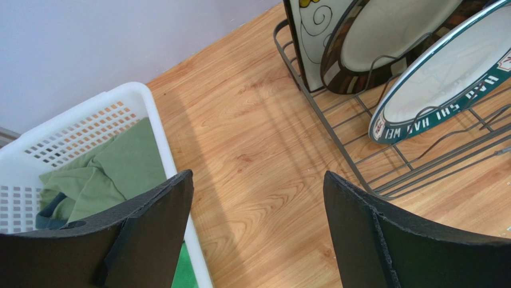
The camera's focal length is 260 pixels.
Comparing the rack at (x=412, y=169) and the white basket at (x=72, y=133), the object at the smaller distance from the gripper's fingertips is the rack.
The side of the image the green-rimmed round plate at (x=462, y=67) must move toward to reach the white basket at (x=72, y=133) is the left.
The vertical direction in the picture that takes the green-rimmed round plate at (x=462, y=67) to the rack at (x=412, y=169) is down.
